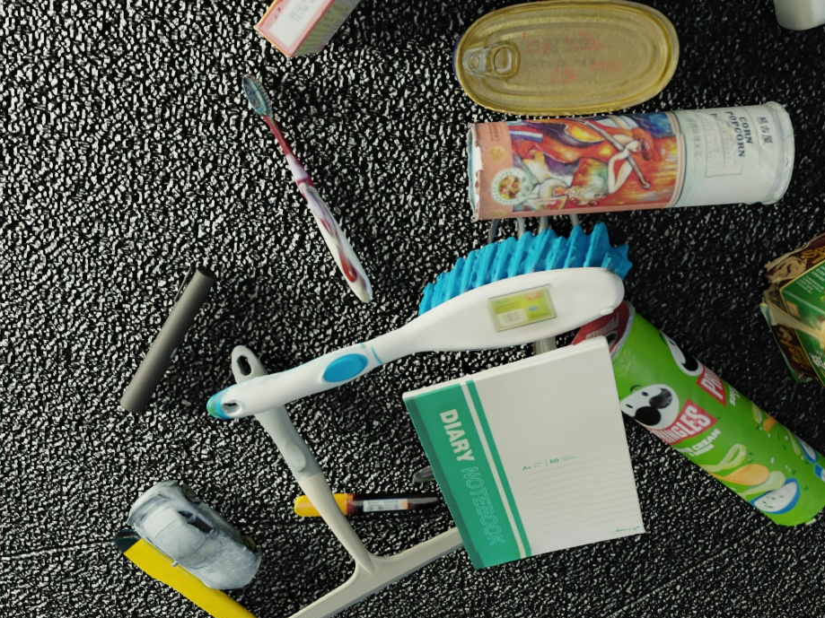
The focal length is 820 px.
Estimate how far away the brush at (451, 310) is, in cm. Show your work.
Edge pixels: (213, 395), (623, 288)
Real size across the view ~ 30.9 cm
Apparent size = sqrt((623 - 213)**2 + (395 - 288)**2) = 424 px
Depth = focal length * real size / apparent size = 820 * 30.9 / 424 = 59.8 cm
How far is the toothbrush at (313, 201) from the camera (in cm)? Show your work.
Edge pixels: (247, 76), (369, 301)
Real size across the view ~ 18.8 cm
Apparent size = sqrt((369 - 247)**2 + (301 - 76)**2) = 256 px
Depth = focal length * real size / apparent size = 820 * 18.8 / 256 = 60.2 cm
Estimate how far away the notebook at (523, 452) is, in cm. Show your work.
Edge pixels: (438, 485), (626, 432)
Real size across the view ~ 15.1 cm
Apparent size = sqrt((626 - 438)**2 + (485 - 432)**2) = 195 px
Depth = focal length * real size / apparent size = 820 * 15.1 / 195 = 63.5 cm
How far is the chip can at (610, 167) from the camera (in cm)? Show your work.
Edge pixels: (467, 169), (794, 151)
Real size across the view ~ 23.1 cm
Apparent size = sqrt((794 - 467)**2 + (169 - 151)**2) = 327 px
Depth = focal length * real size / apparent size = 820 * 23.1 / 327 = 57.9 cm
